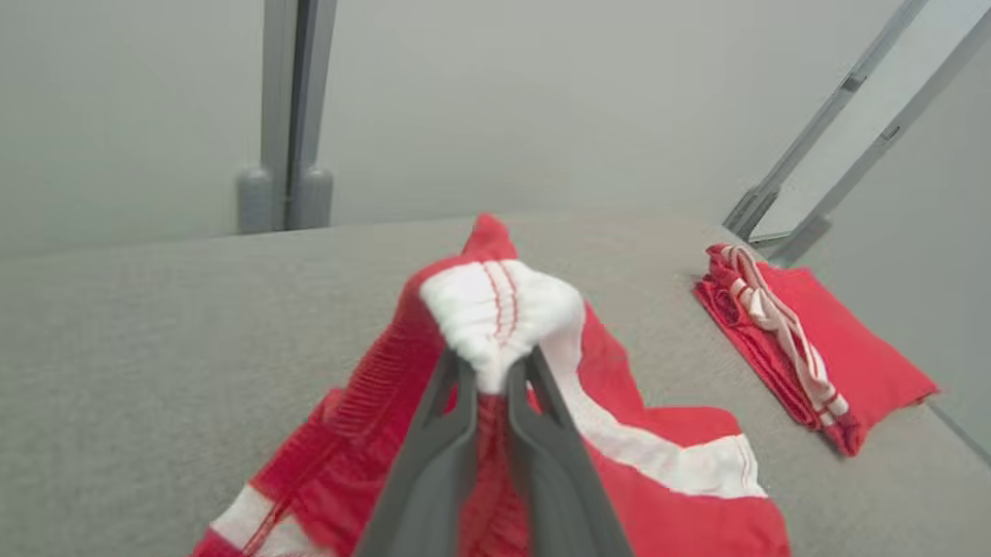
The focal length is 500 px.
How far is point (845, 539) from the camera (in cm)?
30.2
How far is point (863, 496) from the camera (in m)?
0.334
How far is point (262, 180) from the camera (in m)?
0.564
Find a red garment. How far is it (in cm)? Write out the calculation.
Position in the image: (840, 379)
Opposite edges: (709, 262), (882, 417)
Apparent size = √((882 - 709)² + (417 - 262)²) = 232 px
Actual size ≈ 17.9 cm
Depth = focal length · actual size / apparent size = 500 · 17.9 / 232 = 38.6 cm
